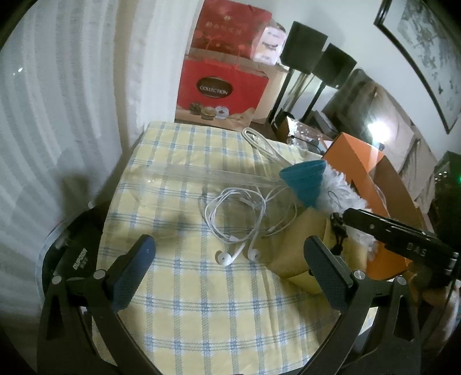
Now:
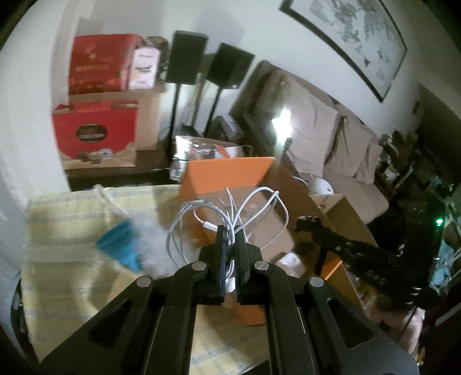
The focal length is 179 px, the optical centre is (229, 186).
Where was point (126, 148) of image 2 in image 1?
[244, 113]
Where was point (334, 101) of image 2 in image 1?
[411, 122]
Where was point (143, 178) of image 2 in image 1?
hidden
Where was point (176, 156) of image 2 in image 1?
[290, 134]
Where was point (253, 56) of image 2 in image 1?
[355, 63]
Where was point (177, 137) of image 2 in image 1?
[288, 118]
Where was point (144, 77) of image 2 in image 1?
[269, 54]
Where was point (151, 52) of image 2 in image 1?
[278, 33]
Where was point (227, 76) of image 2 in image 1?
[334, 74]
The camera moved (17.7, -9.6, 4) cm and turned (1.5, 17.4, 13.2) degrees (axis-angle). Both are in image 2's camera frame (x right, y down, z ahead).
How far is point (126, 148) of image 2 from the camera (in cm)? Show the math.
Match in image 1: (244, 113)
Lens distortion: too large to triangulate
Depth by eye ≈ 53.7 cm
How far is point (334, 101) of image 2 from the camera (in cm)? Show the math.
Match in image 1: (411, 122)
Lens distortion: too large to triangulate
Depth by eye ≈ 113.0 cm
